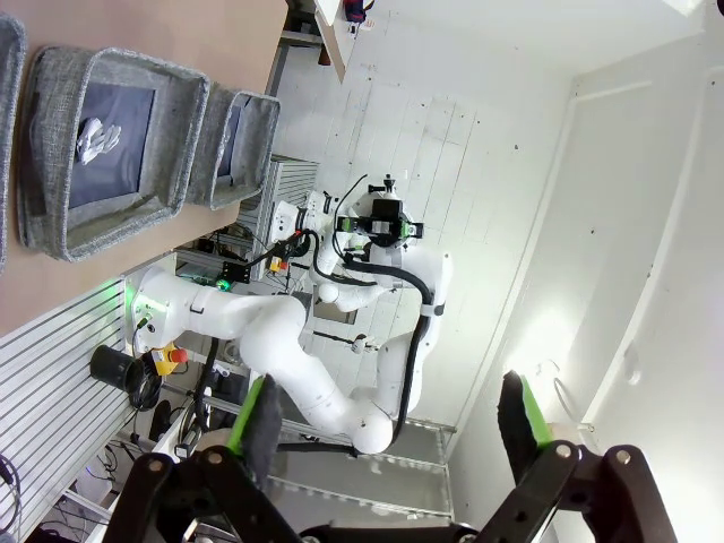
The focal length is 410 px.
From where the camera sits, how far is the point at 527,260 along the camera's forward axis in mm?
3662

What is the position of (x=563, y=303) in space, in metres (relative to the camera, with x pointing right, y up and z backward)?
(1.439, -0.187, -2.751)

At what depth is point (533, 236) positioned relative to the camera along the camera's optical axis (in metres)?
3.607

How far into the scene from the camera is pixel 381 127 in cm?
348.3

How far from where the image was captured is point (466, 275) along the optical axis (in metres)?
3.794

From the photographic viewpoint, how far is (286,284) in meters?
2.568

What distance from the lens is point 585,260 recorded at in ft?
8.419

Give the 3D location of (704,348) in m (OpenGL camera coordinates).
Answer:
(1.444, -0.303, -1.304)

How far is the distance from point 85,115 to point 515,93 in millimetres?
3678

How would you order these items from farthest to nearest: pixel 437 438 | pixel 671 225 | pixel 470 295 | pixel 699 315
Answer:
pixel 437 438 > pixel 470 295 > pixel 671 225 > pixel 699 315

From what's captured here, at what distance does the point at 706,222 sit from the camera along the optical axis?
4.700 feet

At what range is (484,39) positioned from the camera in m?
3.166

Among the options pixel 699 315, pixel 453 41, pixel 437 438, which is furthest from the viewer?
pixel 437 438

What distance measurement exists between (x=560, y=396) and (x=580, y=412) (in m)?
0.258

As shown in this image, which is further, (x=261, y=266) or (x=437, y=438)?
(x=437, y=438)

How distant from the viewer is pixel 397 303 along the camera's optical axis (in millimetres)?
3793

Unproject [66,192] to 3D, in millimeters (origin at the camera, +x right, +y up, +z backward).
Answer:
(-280, 80, -304)

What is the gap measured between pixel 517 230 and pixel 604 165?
1196mm

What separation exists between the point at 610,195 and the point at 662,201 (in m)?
0.610

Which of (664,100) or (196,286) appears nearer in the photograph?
(196,286)

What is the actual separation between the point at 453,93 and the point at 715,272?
2705 mm

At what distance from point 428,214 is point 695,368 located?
2658mm

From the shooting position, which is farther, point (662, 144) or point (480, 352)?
point (480, 352)
